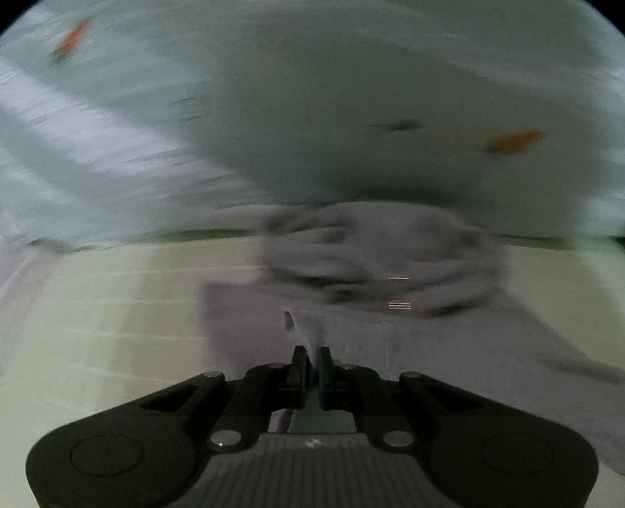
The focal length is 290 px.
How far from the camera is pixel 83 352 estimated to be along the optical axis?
0.231 metres

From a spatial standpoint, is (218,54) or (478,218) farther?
(478,218)

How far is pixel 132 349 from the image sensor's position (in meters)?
0.237

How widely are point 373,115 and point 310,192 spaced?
117 millimetres

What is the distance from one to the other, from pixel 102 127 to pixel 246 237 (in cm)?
22.7

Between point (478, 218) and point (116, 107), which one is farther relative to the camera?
point (478, 218)

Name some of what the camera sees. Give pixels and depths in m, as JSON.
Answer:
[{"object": "green checked sheet", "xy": [102, 321], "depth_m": 0.260}, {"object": "grey garment", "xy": [449, 352], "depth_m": 0.220}]

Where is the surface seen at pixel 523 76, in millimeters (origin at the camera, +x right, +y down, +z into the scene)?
(176, -168, 159)

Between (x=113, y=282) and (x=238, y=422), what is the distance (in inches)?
13.47

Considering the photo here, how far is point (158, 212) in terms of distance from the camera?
0.320m

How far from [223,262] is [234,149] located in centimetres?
12.6

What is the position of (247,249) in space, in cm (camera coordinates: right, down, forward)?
(-8.3, -2.4, 32.9)

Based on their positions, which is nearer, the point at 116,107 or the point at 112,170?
the point at 116,107

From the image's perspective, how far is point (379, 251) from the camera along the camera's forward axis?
27.8cm

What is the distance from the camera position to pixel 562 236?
33.6cm

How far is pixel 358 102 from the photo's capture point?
0.217 m

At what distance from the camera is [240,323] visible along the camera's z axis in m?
0.244

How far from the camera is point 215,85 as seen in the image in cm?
20.9
